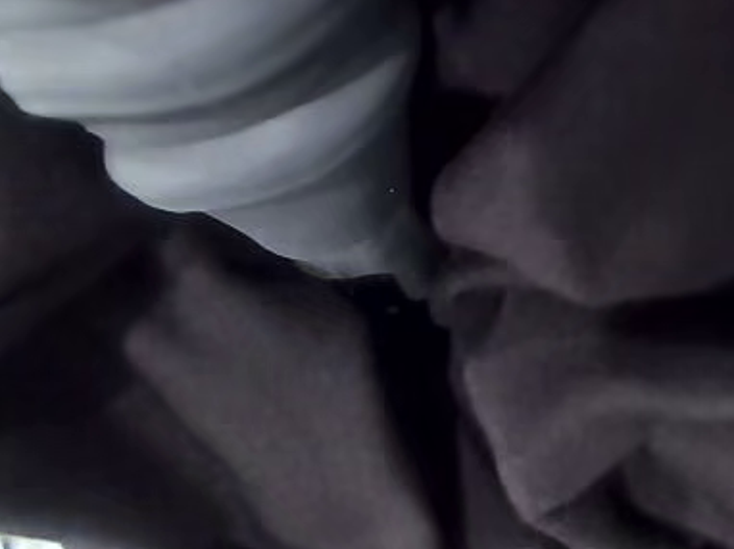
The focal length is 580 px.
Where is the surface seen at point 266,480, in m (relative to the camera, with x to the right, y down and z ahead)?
(-0.017, 0.035, 0.102)

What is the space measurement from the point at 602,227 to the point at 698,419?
2.5 centimetres

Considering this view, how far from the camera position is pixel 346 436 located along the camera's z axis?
9.6 centimetres

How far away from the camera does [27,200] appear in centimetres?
7.3

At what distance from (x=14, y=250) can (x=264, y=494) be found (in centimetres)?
5.7

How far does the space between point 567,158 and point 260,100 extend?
36 mm

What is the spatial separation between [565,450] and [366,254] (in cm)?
3.8

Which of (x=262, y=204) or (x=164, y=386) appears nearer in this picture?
(x=262, y=204)

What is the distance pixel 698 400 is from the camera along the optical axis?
0.07m

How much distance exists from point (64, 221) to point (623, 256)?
7.2 centimetres

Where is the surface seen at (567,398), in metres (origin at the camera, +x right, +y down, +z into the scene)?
(0.026, 0.016, 0.077)

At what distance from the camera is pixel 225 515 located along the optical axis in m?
0.11

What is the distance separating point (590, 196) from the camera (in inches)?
2.79

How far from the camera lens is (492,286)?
8.3 centimetres

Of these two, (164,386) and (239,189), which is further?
(164,386)

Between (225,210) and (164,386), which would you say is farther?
(164,386)

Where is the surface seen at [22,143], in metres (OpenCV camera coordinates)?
(-0.043, -0.017, 0.073)

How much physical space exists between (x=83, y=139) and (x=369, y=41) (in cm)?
3.9

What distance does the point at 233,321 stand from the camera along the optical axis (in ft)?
0.30

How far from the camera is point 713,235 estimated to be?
75mm

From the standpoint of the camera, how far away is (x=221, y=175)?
0.07 m
